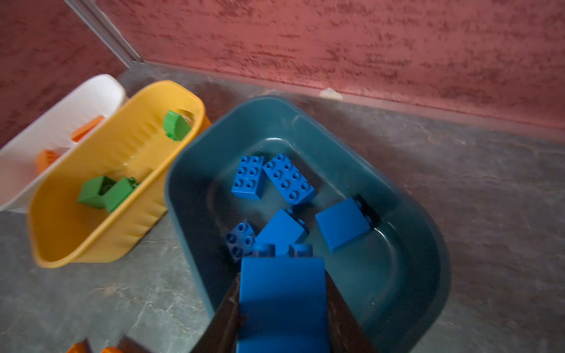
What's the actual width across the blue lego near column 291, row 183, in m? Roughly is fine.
0.03 m
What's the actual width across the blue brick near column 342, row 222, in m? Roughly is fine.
0.04 m
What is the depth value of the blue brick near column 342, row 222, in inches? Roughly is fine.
7 in
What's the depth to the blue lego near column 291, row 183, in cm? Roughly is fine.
22 cm
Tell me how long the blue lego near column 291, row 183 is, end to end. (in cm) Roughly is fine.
7 cm
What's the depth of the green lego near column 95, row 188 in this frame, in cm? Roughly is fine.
29 cm
